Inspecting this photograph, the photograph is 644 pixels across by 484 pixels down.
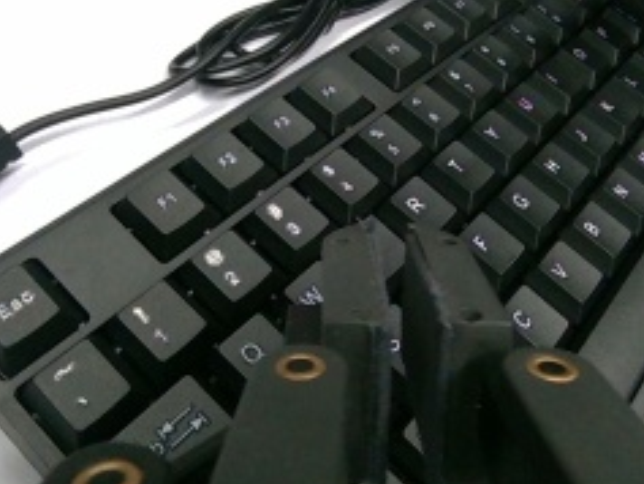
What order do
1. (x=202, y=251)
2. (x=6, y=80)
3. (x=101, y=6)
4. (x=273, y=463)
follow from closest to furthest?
(x=273, y=463) < (x=202, y=251) < (x=6, y=80) < (x=101, y=6)

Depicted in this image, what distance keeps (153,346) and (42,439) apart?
25 mm

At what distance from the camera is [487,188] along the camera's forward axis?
0.520ft

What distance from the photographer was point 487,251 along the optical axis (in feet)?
0.480

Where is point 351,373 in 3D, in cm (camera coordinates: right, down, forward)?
(0.4, 1.6, 7.4)

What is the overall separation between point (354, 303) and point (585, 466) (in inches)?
1.43

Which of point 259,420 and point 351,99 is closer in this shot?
point 259,420

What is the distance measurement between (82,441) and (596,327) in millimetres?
117

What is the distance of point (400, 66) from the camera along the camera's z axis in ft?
0.570

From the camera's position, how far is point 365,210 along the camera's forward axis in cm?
14.9

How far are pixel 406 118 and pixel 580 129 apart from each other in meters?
0.055

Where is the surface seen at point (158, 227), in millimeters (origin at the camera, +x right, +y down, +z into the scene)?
(-36, -3, 132)

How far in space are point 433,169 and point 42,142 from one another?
108 mm

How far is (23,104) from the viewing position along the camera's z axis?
17.2cm

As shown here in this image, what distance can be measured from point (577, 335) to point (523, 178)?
1.76 inches

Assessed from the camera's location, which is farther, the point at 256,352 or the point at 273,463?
the point at 256,352

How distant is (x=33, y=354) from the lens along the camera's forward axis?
0.117 meters

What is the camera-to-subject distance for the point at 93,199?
0.451 feet

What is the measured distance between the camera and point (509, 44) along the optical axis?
0.629 feet

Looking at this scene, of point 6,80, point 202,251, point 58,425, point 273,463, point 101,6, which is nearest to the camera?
point 273,463

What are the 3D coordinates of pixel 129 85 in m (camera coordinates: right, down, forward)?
(-0.059, -0.048, 0.183)

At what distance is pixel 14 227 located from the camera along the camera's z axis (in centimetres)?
15.0

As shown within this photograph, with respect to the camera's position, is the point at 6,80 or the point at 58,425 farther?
the point at 6,80
